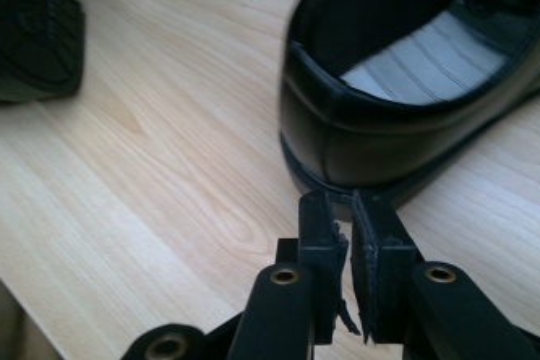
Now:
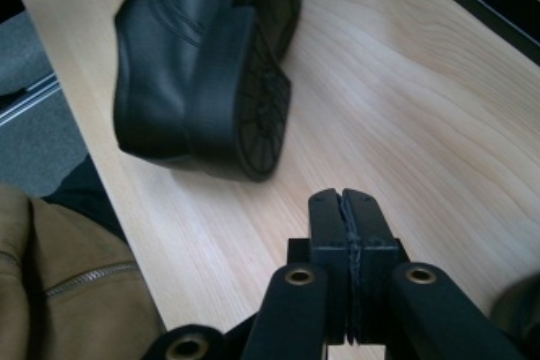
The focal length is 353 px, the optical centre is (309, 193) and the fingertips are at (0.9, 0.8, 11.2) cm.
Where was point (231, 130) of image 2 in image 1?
out of view
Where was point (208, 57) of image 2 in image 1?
out of view
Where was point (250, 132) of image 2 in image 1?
[5, 32]
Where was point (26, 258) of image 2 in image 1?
out of view
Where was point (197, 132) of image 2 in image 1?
out of view
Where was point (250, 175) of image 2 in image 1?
[37, 86]
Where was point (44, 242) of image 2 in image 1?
out of view
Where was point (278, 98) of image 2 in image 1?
[55, 11]
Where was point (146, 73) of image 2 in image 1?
out of view
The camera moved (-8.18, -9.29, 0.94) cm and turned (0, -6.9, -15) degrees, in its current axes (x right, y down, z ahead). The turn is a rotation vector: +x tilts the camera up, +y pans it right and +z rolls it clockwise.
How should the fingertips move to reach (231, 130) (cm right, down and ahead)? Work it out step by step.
In image 1: out of view, so can't triangulate
Depth ≈ 19.0 cm
Right of the camera = (x - centre x) × depth / focal length = (231 - 309) × 19.0 / 353 = -4.2 cm
Down from the camera = (y - centre y) × depth / focal length = (130 - 193) × 19.0 / 353 = -3.4 cm
Offset = (right, down, depth) - fingertips = (-4.2, -3.4, 19.0) - (0.9, 0.8, 11.2) = (-5.1, -4.2, 7.8) cm
Between the fingers? no
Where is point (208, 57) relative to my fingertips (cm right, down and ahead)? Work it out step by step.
In image 1: out of view, so can't triangulate
Depth ≈ 19.6 cm
Right of the camera = (x - centre x) × depth / focal length = (208 - 309) × 19.6 / 353 = -5.6 cm
Down from the camera = (y - centre y) × depth / focal length = (57 - 193) × 19.6 / 353 = -7.6 cm
Offset = (right, down, depth) - fingertips = (-5.6, -7.6, 19.6) - (0.9, 0.8, 11.2) = (-6.5, -8.4, 8.4) cm
Between the fingers? no
